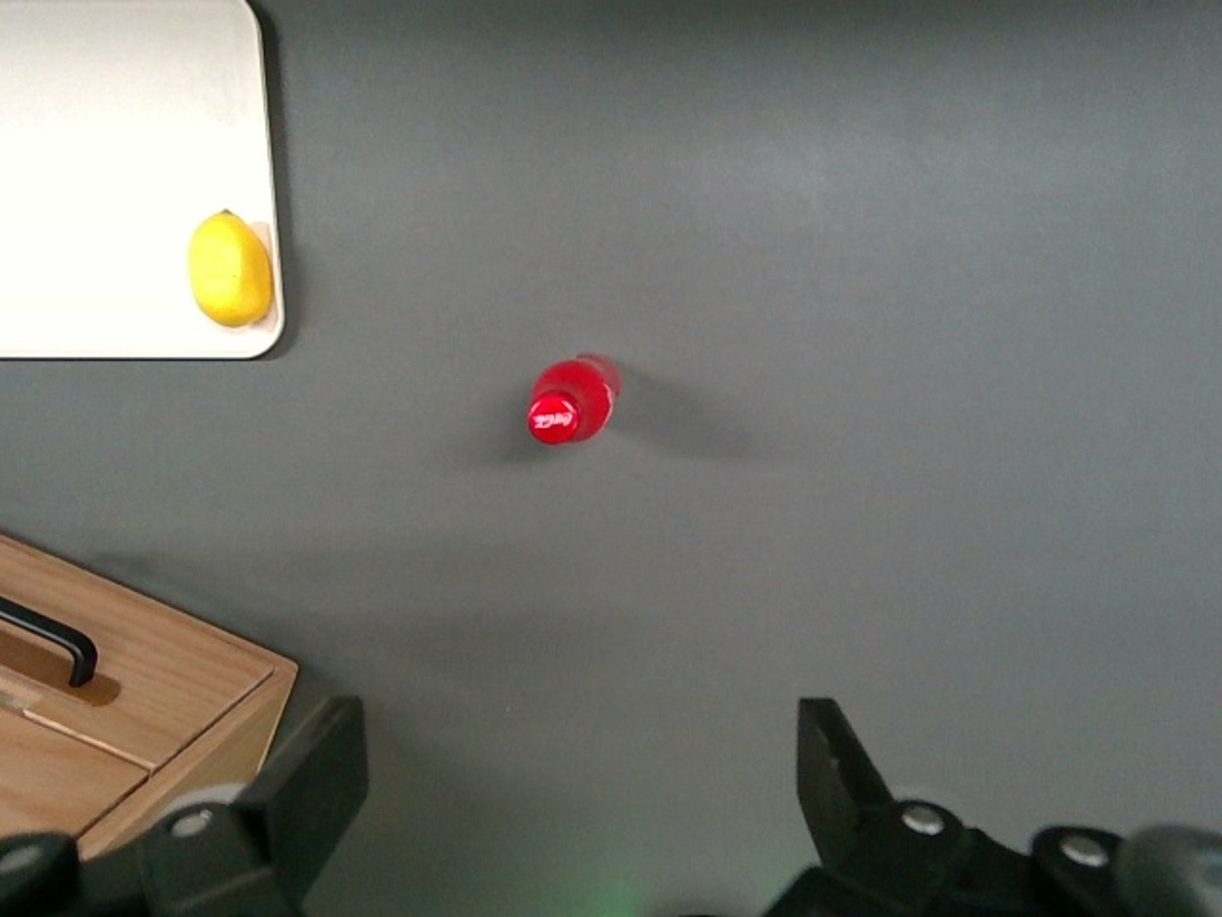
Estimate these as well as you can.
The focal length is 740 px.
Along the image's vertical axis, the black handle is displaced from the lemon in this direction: down.
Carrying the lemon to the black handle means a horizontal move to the left in the frame.
